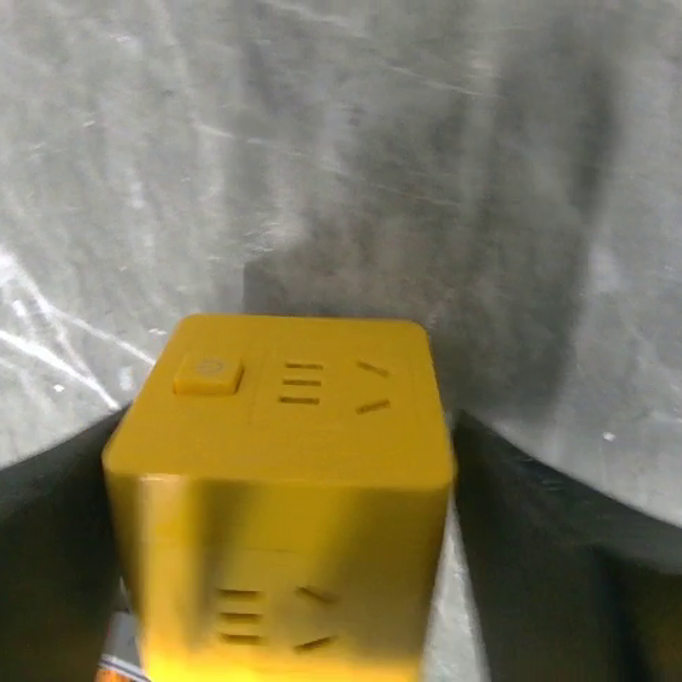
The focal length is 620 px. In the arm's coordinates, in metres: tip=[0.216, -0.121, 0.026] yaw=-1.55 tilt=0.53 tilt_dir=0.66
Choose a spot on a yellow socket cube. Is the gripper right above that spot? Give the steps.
Yellow socket cube: at (283, 476)
Going straight down, the gripper lands at: (300, 416)
Gap right in the picture ~ 0.015 m (as if seen from straight overhead; perspective puts the point's pixel left of the landing spot)
Gap up in the picture ~ 0.020 m (as if seen from straight overhead; perspective puts the point's pixel below the landing spot)
Picture right, in the arm's axes = (cos(yaw), sin(yaw)) = (cos(-1.55), sin(-1.55)) = (0.021, -1.000)
Picture up, in the arm's axes = (-sin(yaw), cos(yaw)) = (1.000, 0.021)
Move = gap right * picture right + gap up * picture up = 0.015 * (0.021, -1.000) + 0.020 * (1.000, 0.021) = (0.020, -0.015) m
Target = tip + move = (0.216, -0.121) + (0.020, -0.015) = (0.236, -0.136) m
Length of the move = sqrt(0.020**2 + (-0.015)**2) = 0.025 m
Lined up (within 0.02 m)? 0.025 >= 0.02, so no
